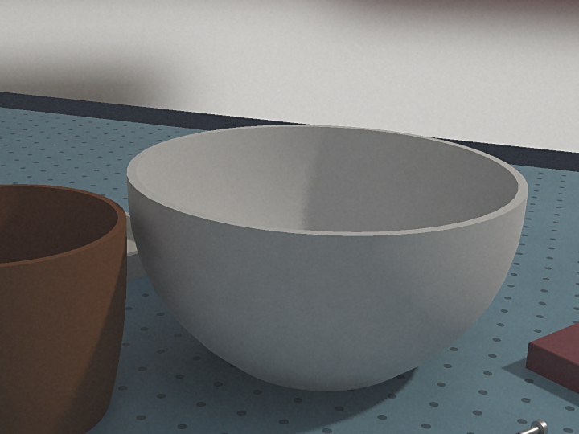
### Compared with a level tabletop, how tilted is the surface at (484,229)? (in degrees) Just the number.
89

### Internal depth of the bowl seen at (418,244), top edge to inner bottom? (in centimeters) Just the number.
9.0

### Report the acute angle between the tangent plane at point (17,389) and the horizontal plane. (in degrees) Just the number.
82

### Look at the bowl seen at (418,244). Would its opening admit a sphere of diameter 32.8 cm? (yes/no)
no

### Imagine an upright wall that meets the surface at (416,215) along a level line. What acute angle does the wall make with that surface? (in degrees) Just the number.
19

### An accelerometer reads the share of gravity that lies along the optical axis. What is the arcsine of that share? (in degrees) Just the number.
19

